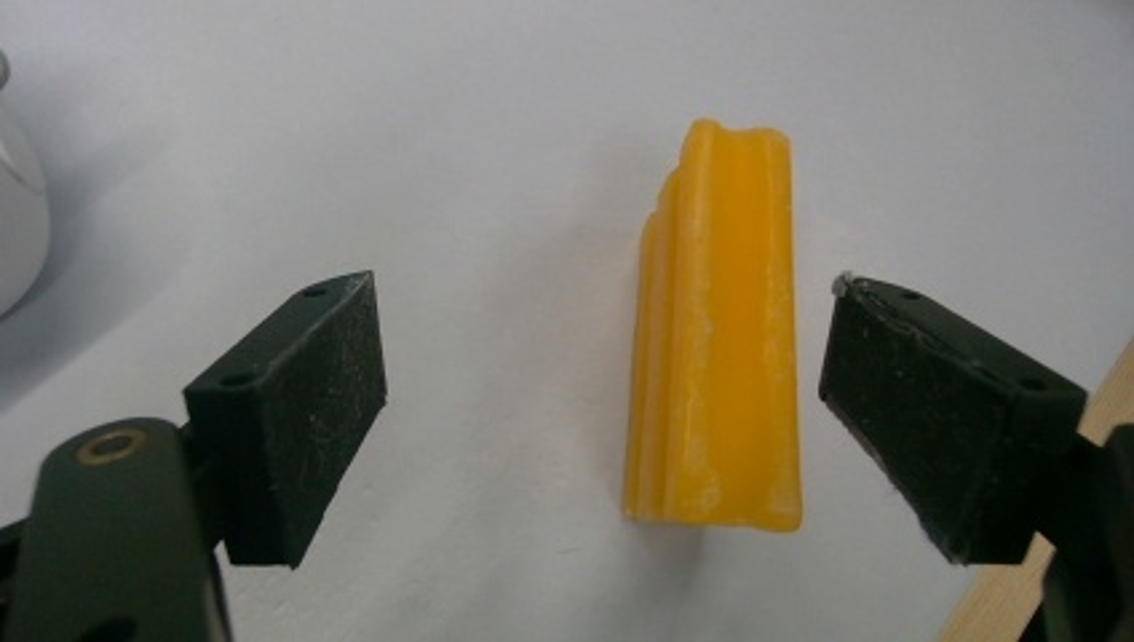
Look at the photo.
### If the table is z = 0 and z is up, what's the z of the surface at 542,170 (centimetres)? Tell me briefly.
It's 0.0 centimetres up.

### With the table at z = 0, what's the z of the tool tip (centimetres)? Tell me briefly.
The tips are 9.8 centimetres up.

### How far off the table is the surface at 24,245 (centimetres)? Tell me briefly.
Its height is 3.1 centimetres.

